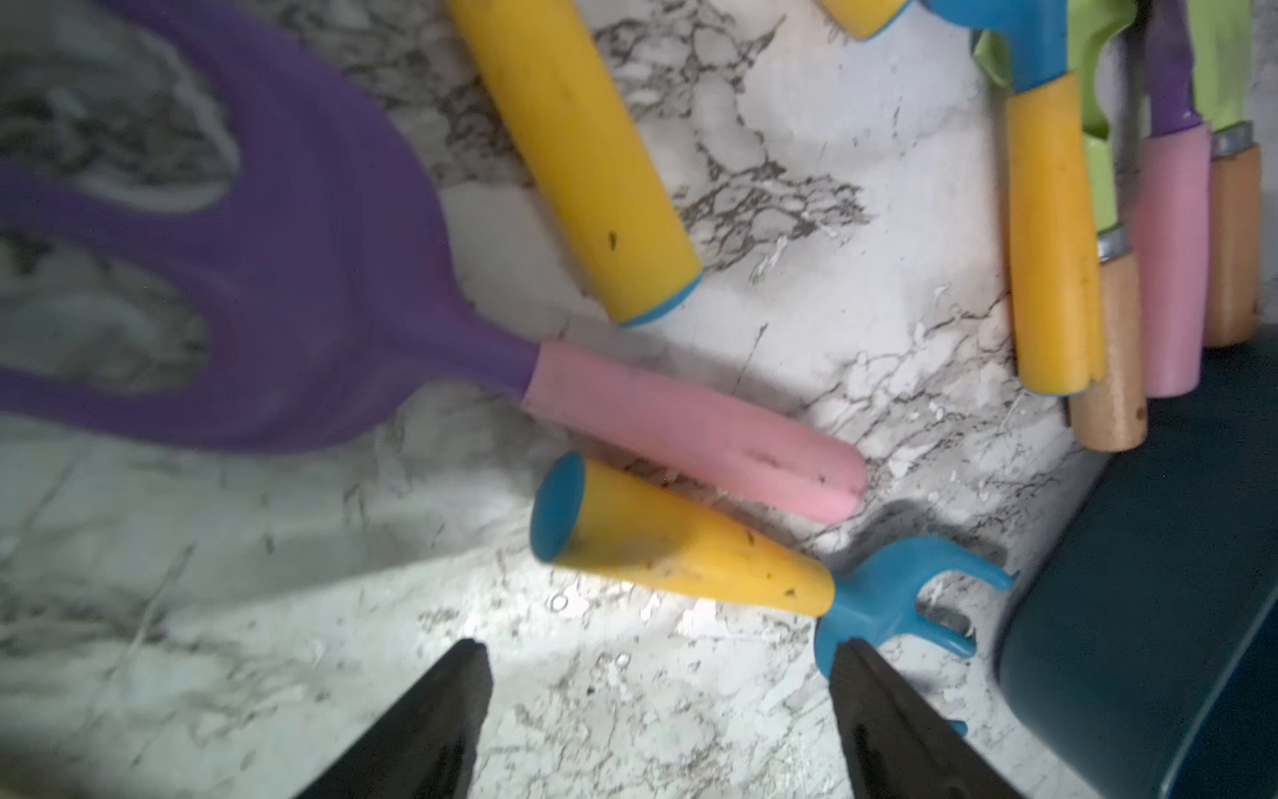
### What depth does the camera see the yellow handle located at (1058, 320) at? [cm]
Around 15.2 centimeters.

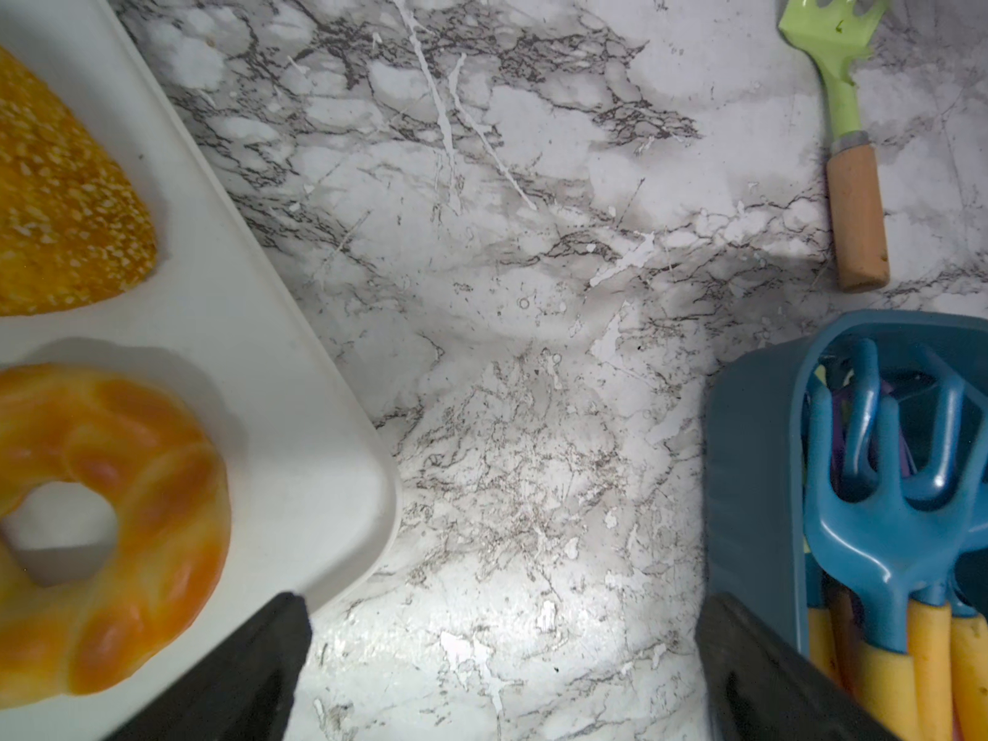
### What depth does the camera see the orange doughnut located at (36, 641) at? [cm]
Around 12.9 centimeters.

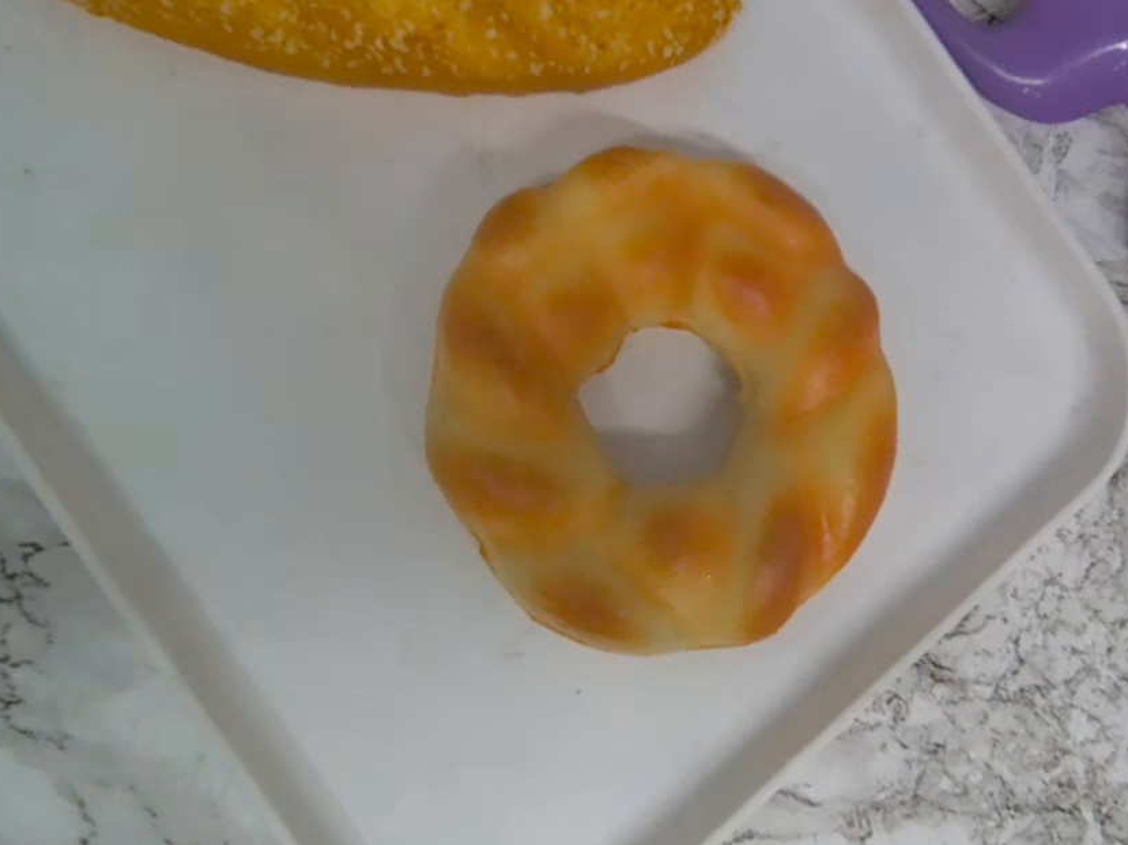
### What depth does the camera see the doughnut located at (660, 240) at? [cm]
Around 19.6 centimeters.

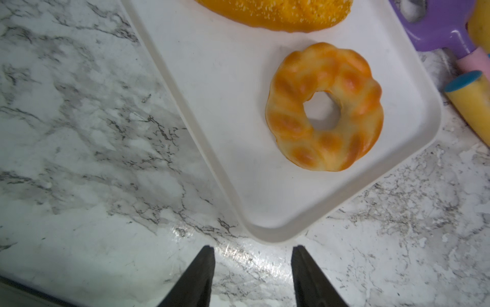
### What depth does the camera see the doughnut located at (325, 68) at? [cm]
Around 14.5 centimeters.

